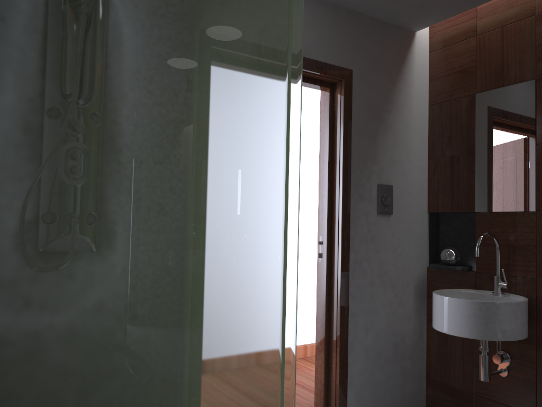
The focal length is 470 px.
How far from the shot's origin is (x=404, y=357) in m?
2.62

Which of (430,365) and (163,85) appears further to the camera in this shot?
(430,365)

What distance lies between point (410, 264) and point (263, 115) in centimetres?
172

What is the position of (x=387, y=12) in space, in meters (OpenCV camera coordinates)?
(0.62, -1.02, 2.51)

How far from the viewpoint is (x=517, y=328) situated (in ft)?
6.71

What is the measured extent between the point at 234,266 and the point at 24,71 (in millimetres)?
649

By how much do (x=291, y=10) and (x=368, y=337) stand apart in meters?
1.76

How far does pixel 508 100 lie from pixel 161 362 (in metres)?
2.12

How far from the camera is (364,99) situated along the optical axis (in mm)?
2510

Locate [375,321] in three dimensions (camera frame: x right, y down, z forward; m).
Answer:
(0.56, 0.63, 2.51)

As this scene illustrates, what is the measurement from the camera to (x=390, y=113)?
2614mm

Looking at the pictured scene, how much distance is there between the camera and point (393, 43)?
8.66ft

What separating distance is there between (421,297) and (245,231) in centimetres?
181

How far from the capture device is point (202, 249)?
3.83 feet

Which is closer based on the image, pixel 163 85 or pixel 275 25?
pixel 163 85

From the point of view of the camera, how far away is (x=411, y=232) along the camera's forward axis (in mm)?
2683

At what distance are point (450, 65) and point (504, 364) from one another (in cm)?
162

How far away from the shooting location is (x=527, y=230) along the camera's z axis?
2262 mm

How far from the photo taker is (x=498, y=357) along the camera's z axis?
7.53 feet

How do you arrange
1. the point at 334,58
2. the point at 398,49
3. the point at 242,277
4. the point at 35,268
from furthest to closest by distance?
the point at 398,49 → the point at 334,58 → the point at 242,277 → the point at 35,268

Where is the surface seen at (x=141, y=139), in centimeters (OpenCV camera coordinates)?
(-30, -15, 109)

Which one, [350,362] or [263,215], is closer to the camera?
[263,215]

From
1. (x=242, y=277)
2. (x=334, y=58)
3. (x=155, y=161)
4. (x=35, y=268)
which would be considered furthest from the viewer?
(x=334, y=58)
